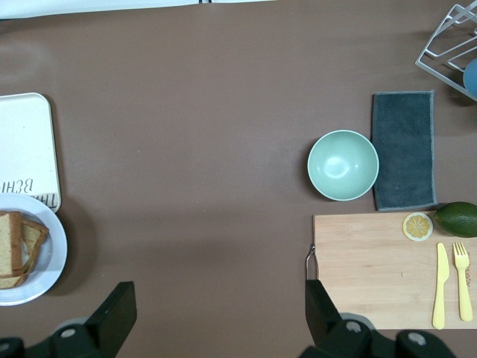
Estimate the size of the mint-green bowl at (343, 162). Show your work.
Real size ≈ 13.4 cm
Edge pixels: (343, 130), (343, 200)
Size in pixels = 200 - 130 = 70 px
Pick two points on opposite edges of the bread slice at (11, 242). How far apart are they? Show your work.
Real size ≈ 12.4 cm
Edge pixels: (11, 212), (11, 277)
Size in pixels = 277 - 212 = 65 px
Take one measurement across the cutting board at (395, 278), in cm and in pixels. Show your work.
Real size ≈ 23.3 cm
Edge pixels: (395, 212), (395, 328)
Size in pixels = 328 - 212 = 116 px
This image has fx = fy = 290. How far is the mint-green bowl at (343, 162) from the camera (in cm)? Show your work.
Depth = focal length × real size / size in pixels = 290 × 13.4 / 70 = 55.5 cm
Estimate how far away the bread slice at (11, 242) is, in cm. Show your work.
Depth = focal length × real size / size in pixels = 290 × 12.4 / 65 = 55.3 cm
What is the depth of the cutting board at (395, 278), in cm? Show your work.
Depth = focal length × real size / size in pixels = 290 × 23.3 / 116 = 58.2 cm
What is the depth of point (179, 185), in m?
0.606
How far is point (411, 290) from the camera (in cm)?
57.5
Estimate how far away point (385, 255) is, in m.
0.577
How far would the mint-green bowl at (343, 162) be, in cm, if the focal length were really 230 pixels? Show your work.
Depth = focal length × real size / size in pixels = 230 × 13.4 / 70 = 44.0 cm
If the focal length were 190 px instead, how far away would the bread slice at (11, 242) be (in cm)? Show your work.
Depth = focal length × real size / size in pixels = 190 × 12.4 / 65 = 36.2 cm
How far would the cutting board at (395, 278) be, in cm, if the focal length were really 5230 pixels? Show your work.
Depth = focal length × real size / size in pixels = 5230 × 23.3 / 116 = 1050.5 cm
